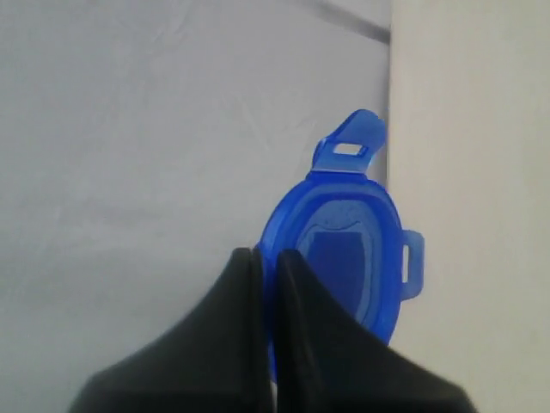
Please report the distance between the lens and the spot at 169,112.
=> About 58.5 cm.
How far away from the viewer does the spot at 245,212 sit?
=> About 57.9 cm.
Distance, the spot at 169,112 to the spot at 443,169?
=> About 38.3 cm.
